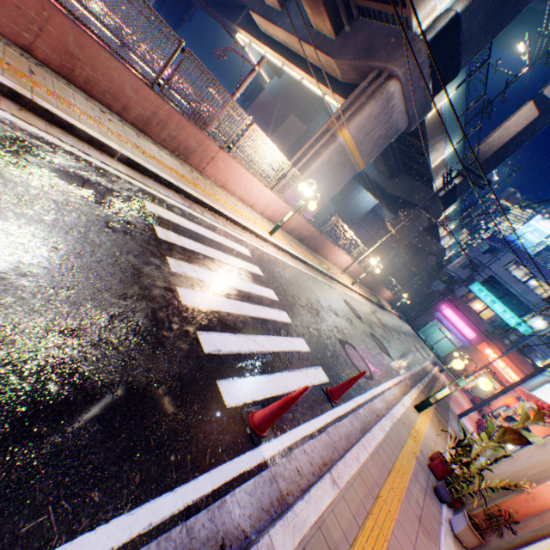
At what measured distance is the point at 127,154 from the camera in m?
5.54

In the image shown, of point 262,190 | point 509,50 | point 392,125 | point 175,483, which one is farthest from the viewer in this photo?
point 509,50

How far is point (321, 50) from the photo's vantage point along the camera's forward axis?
13.6 meters

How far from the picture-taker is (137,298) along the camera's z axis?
3.30 meters

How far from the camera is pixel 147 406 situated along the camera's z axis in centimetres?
247

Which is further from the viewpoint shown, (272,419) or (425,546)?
(425,546)

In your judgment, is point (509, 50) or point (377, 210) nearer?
point (509, 50)

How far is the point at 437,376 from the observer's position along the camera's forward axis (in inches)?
746

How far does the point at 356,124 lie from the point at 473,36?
20.0 feet

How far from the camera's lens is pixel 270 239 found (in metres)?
9.80

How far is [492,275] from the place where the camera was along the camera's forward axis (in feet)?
113

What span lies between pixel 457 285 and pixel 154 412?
138 feet

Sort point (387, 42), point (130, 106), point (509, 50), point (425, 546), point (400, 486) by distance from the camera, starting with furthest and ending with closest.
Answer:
point (509, 50), point (387, 42), point (130, 106), point (400, 486), point (425, 546)

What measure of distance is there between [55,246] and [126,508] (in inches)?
100

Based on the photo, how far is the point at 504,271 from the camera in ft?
111

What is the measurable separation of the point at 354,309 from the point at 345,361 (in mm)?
6992

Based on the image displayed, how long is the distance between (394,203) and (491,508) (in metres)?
24.5

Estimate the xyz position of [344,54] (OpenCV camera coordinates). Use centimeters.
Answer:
(323, -1028, 1283)

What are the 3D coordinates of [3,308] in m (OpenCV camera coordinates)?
(-2.13, 0.27, 2.16)

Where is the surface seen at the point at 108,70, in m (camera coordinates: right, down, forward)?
(-3.56, -4.38, 5.88)

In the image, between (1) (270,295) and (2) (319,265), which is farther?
(2) (319,265)

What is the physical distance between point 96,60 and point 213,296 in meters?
5.59

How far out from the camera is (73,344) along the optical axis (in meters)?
2.37
